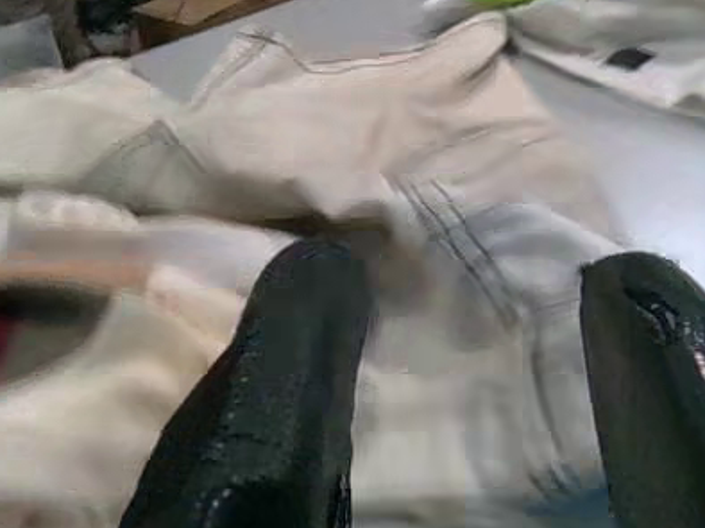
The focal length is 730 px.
Prompt: Distance of the surface at (x=462, y=43) from the lens (metres)?
Response: 0.512 meters

Prompt: Depth estimate for the surface at (x=195, y=432), please. Answer in metres.
Response: 0.066 meters

Prompt: What's the camera's distance to the surface at (x=27, y=491) (metres)?
Response: 0.178 meters

